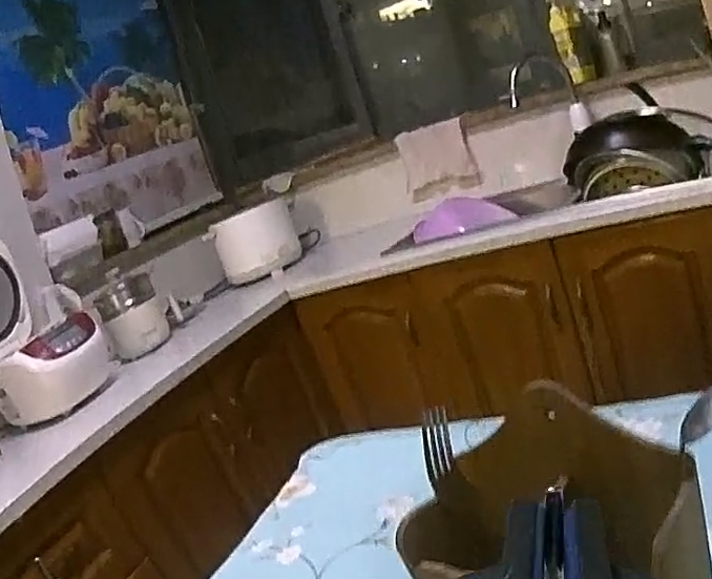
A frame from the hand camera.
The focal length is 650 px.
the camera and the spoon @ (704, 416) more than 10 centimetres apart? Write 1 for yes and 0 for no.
1
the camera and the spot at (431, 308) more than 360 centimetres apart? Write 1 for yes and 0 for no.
0
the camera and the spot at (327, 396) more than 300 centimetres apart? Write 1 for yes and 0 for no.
0
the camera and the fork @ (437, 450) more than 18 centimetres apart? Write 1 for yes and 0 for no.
1
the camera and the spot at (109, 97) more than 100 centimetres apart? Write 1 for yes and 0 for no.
1
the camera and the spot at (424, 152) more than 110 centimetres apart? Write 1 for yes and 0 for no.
1
